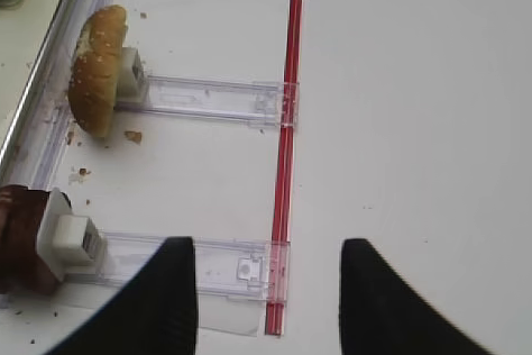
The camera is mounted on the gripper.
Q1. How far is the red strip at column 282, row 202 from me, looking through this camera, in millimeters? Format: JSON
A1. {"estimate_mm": 376}

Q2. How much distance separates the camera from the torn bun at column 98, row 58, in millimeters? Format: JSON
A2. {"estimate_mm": 340}

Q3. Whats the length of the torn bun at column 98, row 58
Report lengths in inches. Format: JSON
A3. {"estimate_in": 3.2}

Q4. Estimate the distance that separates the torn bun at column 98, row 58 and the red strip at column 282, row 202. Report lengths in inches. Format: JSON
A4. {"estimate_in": 6.0}

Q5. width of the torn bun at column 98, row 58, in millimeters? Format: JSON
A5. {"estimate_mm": 29}

